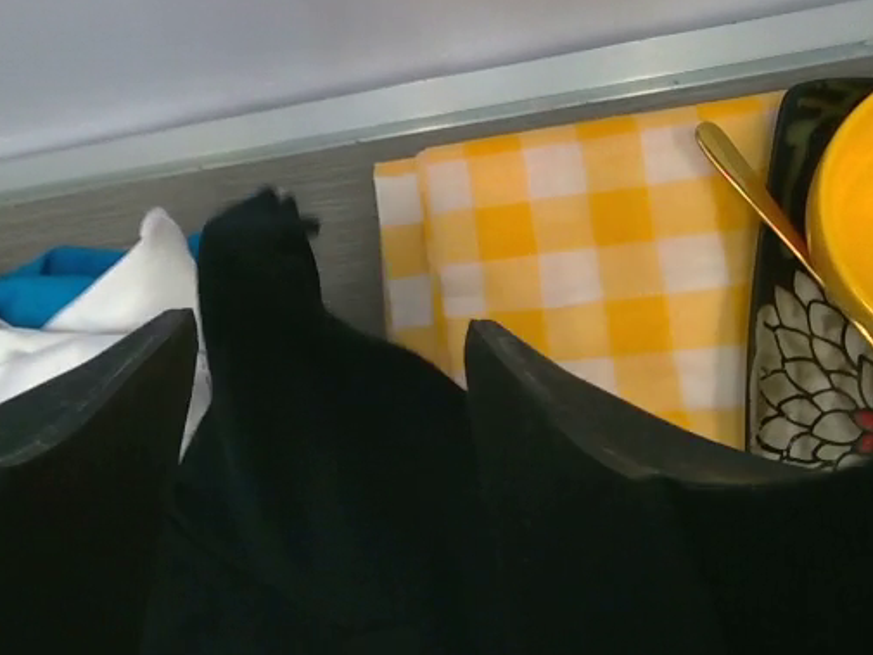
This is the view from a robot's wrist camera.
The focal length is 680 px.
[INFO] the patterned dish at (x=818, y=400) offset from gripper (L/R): Right: 19.1 cm.
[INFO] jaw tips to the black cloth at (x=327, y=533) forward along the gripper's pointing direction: 1.1 cm.
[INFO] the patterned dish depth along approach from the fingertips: 4.3 cm.
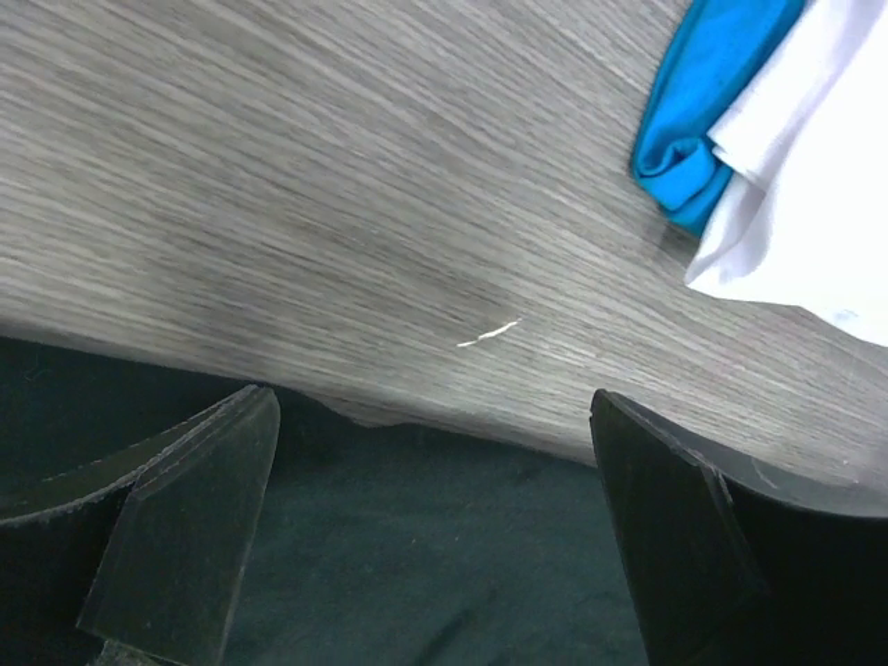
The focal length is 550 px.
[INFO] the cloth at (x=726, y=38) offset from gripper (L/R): Right: 8.8 cm.
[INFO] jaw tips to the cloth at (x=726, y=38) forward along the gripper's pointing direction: 9.0 cm.
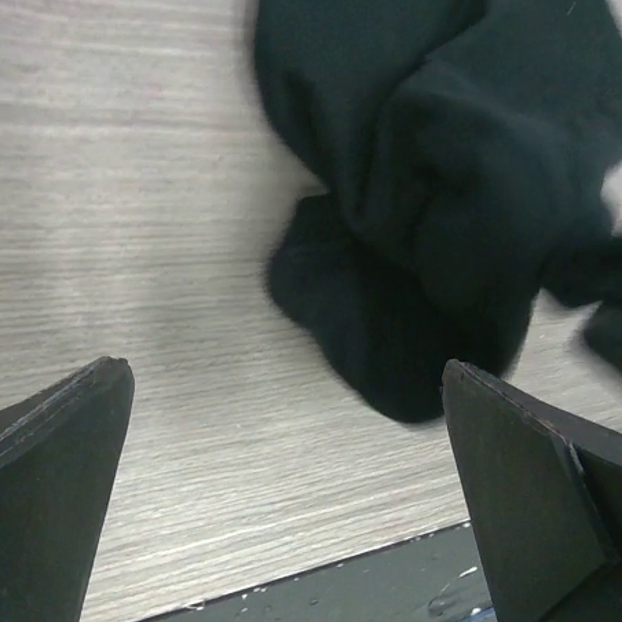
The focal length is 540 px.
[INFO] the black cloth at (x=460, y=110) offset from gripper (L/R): Right: 8.0 cm.
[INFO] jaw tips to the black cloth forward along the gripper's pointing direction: 15.1 cm.
